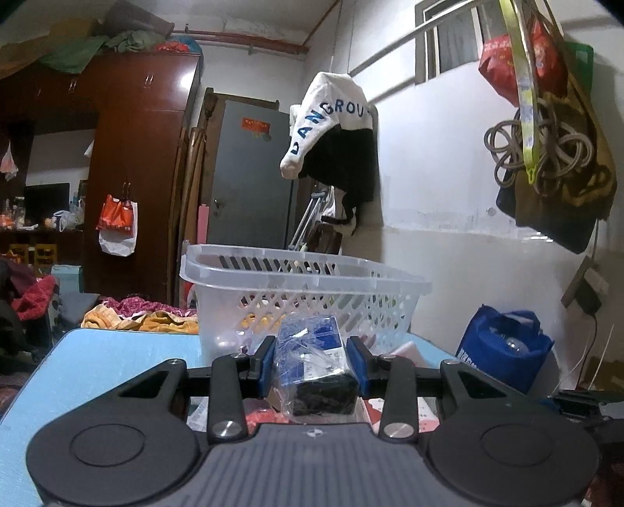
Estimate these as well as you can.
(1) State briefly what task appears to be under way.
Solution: The gripper seems to be moving a plastic-wrapped item near a basket, perhaps to put it in or after taking it out.
(2) Give me the range from the camera to the spot at [369, 252]. [centimeters]
Solution: roughly 144 cm
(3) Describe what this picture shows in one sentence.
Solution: A black gripper holds a plastic-wrapped item in front of a white holey basket on a light blue surface, in a cluttered room with a wardrobe, a grey door and hanging bags and clothes.
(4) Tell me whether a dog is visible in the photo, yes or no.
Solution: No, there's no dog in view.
(5) Quick one: depth of the white holey plastic basket located at [308, 300]? [centimeters]
Solution: roughly 27 cm
(6) Which of these two is further from the camera: the spot at [120, 186], the spot at [345, 183]?
Solution: the spot at [120, 186]
(7) Judging from the image, how far is the spot at [268, 86] from the white holey plastic basket located at [308, 300]? [centimeters]
Solution: roughly 315 cm
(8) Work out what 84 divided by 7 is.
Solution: It's 12.
